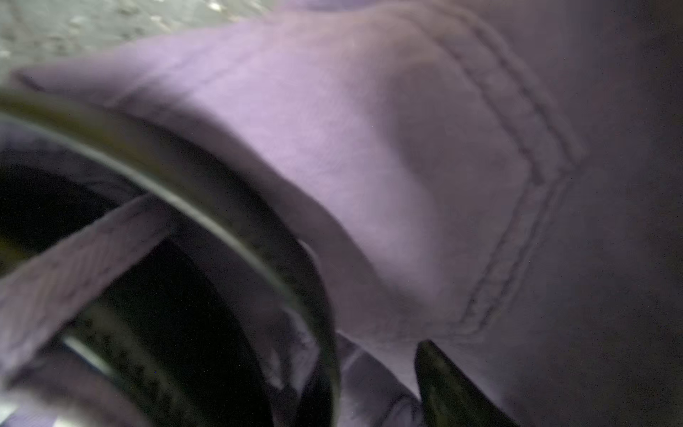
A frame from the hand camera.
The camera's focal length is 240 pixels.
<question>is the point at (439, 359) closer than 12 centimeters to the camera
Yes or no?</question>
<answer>Yes</answer>
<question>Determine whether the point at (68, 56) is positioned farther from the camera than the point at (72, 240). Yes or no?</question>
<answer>Yes</answer>
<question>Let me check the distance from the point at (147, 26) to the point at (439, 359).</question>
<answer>~14.2 centimeters</answer>
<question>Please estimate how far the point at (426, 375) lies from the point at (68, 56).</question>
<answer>~15.4 centimeters</answer>
